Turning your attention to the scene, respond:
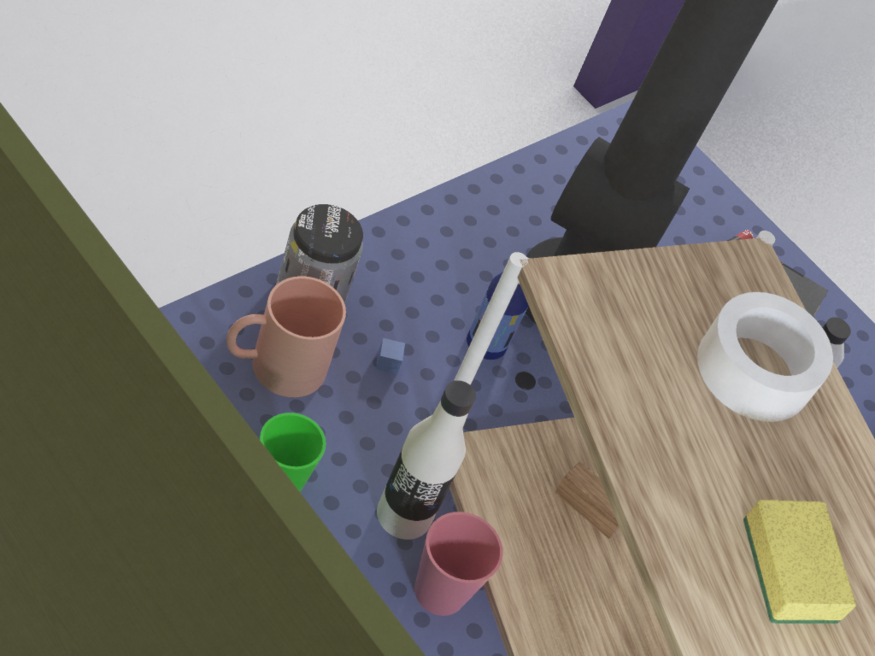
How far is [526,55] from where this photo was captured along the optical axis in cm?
304.1

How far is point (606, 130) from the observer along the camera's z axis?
1.998m

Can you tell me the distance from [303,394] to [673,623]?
0.574 meters

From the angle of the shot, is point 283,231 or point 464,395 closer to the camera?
point 464,395

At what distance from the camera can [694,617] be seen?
3.887 ft

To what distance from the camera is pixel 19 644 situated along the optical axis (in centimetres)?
146.0

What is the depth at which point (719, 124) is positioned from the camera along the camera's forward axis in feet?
10.054

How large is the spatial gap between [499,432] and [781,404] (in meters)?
0.406

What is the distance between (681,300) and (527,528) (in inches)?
12.84

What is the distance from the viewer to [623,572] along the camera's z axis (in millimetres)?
1563

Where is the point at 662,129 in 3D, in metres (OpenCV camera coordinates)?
(0.238, -0.210, 1.551)

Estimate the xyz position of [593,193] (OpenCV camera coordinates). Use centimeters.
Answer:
(17.1, -14.8, 161.6)

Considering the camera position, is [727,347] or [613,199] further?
[613,199]

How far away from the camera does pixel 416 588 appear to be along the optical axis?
4.905 ft

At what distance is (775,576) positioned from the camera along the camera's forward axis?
1195 mm

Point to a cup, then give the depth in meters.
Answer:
(460, 558), 1.507 meters

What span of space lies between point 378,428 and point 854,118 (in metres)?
1.933

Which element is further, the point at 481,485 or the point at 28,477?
the point at 481,485
